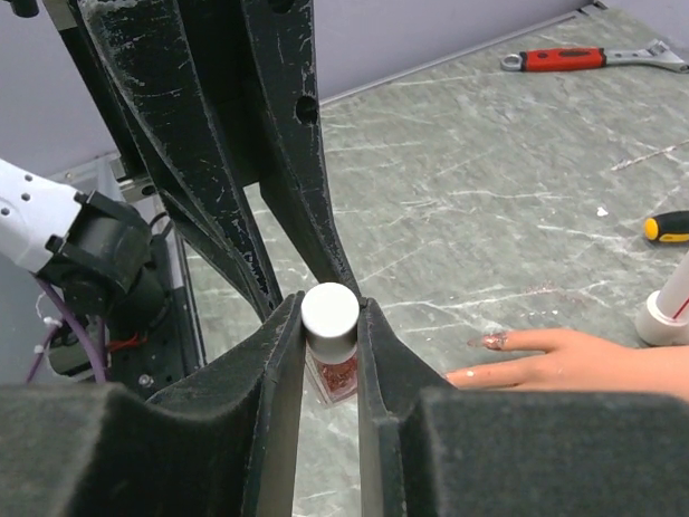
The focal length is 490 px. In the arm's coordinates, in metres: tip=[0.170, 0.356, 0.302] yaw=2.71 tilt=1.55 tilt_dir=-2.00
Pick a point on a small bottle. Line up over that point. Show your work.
Small bottle: at (329, 302)
Where the gripper would land: (403, 503)
Gap right in the image ≈ 0.003 m
Gap up in the image ≈ -0.009 m (measured parallel to the ground, though from here the point appears above the landing spot)
Image right, in the arm's axes = (cos(yaw), sin(yaw)) = (cos(2.71), sin(2.71)) = (-0.908, 0.418)
Image up, in the arm's axes = (-sin(yaw), cos(yaw)) = (-0.418, -0.908)
Move = gap right * image right + gap up * image up = 0.003 * (-0.908, 0.418) + (-0.009) * (-0.418, -0.908) = (0.001, 0.009) m
Target = tip + move = (0.170, 0.356) + (0.001, 0.009) = (0.171, 0.365) m
Length of the move = sqrt(0.001^2 + 0.009^2) = 0.009 m
Already lined up (within 0.02 m)? 0.009 < 0.02, so yes
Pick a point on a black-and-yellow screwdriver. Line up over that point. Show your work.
Black-and-yellow screwdriver: at (675, 227)
Where the gripper would land: (403, 503)
Gap right in the image ≈ 0.273 m
Gap up in the image ≈ 0.222 m
Image right, in the arm's axes = (cos(yaw), sin(yaw)) = (cos(2.71), sin(2.71)) = (-0.908, 0.418)
Image up, in the arm's axes = (-sin(yaw), cos(yaw)) = (-0.418, -0.908)
Move = gap right * image right + gap up * image up = 0.273 * (-0.908, 0.418) + 0.222 * (-0.418, -0.908) = (-0.341, -0.087) m
Target = tip + move = (0.170, 0.356) + (-0.341, -0.087) = (-0.171, 0.269) m
Length of the move = sqrt((-0.341)^2 + (-0.087)^2) = 0.352 m
Already lined up (within 0.02 m)? 0.352 >= 0.02, so no
